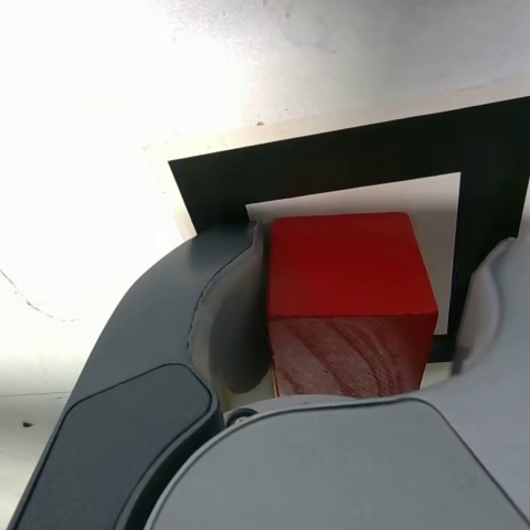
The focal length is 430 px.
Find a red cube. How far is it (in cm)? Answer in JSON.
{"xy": [353, 311], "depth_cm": 10.3}
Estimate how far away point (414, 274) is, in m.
0.108
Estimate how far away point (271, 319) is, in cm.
10.6
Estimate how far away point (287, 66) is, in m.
0.103
